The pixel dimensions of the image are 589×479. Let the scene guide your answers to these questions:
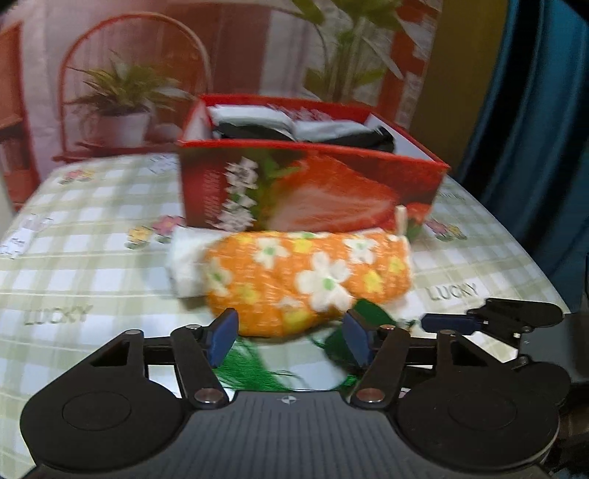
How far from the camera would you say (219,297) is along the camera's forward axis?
22.3 centimetres

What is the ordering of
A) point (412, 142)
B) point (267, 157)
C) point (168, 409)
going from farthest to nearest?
point (412, 142) → point (267, 157) → point (168, 409)

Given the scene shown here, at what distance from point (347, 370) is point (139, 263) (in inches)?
9.60

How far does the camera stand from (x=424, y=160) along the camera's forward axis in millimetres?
274

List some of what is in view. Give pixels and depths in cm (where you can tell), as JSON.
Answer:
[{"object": "blue curtain", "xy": [534, 111]}, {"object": "green pyramid-shaped sachet", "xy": [368, 311]}, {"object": "orange flowered cloth roll", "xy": [309, 280], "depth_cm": 24.0}, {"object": "red strawberry box", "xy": [313, 184], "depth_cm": 26.9}, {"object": "green tassel", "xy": [250, 365], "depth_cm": 21.4}]

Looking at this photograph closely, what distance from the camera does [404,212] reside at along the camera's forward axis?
269 millimetres

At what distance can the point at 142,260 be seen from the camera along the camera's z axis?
0.28 meters

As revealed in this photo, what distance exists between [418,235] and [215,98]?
0.38 m

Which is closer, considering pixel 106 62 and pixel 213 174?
pixel 213 174

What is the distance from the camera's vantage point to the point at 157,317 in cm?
23.4

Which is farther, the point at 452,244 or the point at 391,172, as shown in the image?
the point at 452,244

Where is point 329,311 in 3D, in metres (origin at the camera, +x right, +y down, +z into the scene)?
(0.035, 0.058, 0.241)

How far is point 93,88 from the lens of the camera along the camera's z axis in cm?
43.0

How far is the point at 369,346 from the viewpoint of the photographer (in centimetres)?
9.3

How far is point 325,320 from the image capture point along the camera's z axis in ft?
0.80

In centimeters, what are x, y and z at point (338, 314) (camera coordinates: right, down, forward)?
(4.3, 6.1, 24.5)

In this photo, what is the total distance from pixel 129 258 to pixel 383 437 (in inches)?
12.35

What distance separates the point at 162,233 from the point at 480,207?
2.066 ft
